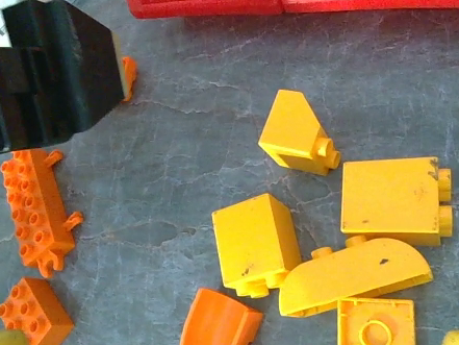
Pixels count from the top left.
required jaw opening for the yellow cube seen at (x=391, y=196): 3.3 cm
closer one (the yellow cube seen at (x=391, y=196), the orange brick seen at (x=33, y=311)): the yellow cube
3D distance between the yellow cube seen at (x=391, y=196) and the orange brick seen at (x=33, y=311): 23.0 cm
